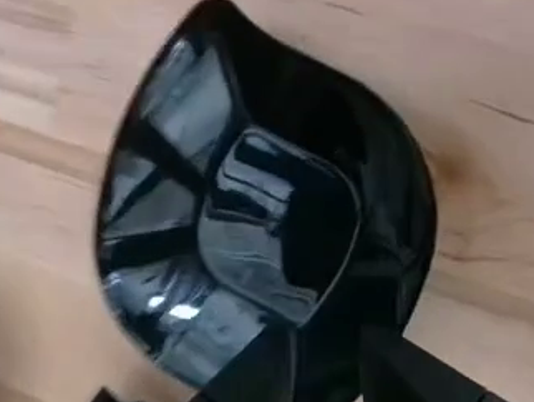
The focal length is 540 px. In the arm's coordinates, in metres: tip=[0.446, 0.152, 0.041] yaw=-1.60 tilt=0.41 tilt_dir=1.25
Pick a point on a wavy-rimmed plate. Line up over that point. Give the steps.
Wavy-rimmed plate: pixel (262, 251)
Where the gripper would land: (354, 316)
Error right in the picture ≈ -0.021 m
Error up in the picture ≈ 0.013 m
Picture right, in the arm's axes = (cos(yaw), sin(yaw)) = (cos(-1.60), sin(-1.60)) = (-0.029, -1.000)
Picture up, in the arm's axes = (-sin(yaw), cos(yaw)) = (1.000, -0.029)
Move = error right × picture right + error up × picture up = -0.021 × (-0.029, -1.000) + 0.013 × (1.000, -0.029) = (0.014, 0.021) m
Goal = tip + move = (0.446, 0.152) + (0.014, 0.021) = (0.460, 0.173) m
Length of the move = √(0.014² + 0.021²) = 0.025 m
Lined up before the move (within 0.02 m)? 0.025 ≥ 0.02, so no
